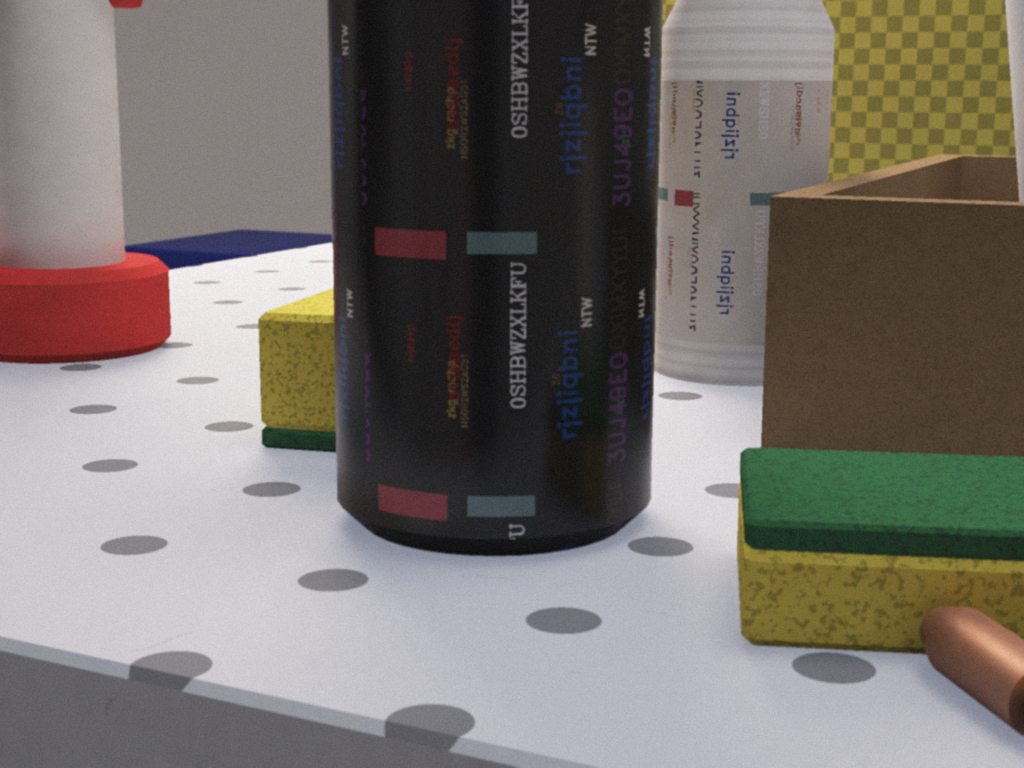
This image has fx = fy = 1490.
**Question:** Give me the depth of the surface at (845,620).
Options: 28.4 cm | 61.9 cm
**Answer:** 28.4 cm

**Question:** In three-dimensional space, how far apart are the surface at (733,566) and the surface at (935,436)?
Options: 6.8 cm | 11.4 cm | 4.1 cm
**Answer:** 11.4 cm

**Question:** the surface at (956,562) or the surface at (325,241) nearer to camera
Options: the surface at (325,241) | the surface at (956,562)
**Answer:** the surface at (956,562)

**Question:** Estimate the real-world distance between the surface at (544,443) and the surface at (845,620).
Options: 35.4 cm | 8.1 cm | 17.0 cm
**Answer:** 8.1 cm

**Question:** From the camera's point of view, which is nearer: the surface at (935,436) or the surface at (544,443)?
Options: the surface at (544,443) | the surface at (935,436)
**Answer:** the surface at (544,443)

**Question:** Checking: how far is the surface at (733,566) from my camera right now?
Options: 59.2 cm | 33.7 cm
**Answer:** 33.7 cm

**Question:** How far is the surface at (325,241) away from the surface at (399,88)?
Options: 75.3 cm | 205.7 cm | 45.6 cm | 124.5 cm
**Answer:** 205.7 cm

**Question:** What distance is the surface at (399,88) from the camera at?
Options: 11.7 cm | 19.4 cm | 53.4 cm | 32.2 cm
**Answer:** 32.2 cm

